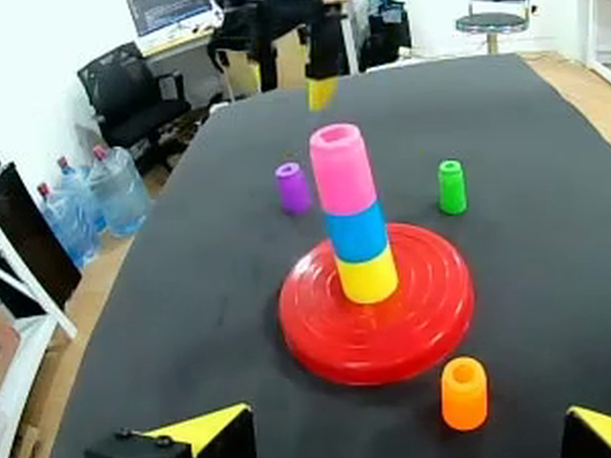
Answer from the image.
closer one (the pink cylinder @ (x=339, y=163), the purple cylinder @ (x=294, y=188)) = pink cylinder
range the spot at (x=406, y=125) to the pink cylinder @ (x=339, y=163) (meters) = 0.405
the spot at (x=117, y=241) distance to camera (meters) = 2.121
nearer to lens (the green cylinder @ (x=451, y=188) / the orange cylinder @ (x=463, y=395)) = orange cylinder
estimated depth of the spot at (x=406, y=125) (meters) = 0.645
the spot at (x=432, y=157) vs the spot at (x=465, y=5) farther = spot at (x=465, y=5)
